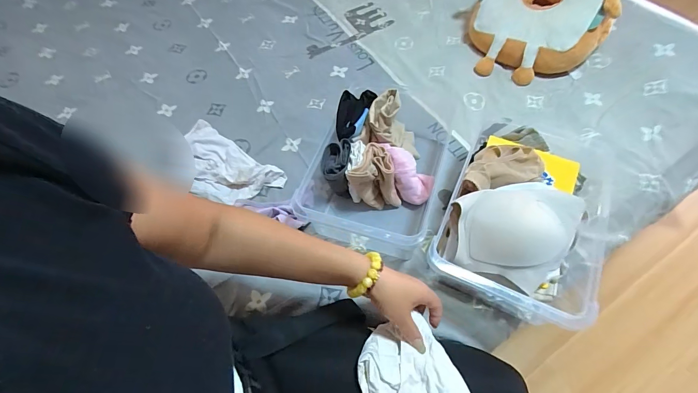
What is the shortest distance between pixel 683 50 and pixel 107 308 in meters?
1.126

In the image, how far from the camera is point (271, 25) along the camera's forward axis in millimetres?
992

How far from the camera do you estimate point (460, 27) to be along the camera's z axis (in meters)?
0.918

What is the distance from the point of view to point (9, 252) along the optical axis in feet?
0.533

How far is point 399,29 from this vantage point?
94.6cm

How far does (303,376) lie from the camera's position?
43.8 cm

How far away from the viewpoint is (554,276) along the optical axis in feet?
1.836

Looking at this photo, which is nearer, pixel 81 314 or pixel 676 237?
pixel 81 314

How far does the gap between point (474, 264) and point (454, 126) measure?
0.357 metres

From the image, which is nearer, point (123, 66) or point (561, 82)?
point (561, 82)

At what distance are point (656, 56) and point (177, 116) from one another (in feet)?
3.753

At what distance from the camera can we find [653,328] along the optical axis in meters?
0.954

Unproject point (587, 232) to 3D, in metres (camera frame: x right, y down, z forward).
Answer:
(0.422, 0.064, 0.609)

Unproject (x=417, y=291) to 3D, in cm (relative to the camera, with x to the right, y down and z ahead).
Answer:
(9.2, 12.8, 45.7)

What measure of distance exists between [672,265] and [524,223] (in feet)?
2.892

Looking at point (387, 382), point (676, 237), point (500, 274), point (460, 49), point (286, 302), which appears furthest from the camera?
point (676, 237)

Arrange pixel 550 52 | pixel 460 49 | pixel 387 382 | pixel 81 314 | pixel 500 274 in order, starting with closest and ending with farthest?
pixel 81 314 < pixel 387 382 < pixel 500 274 < pixel 550 52 < pixel 460 49

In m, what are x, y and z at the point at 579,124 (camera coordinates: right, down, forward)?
(0.489, -0.154, 0.728)

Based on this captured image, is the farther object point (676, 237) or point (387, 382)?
point (676, 237)

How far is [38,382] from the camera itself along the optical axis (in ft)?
0.478

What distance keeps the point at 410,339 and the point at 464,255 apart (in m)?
0.152

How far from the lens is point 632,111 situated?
73.7cm

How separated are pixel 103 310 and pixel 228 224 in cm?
21.8
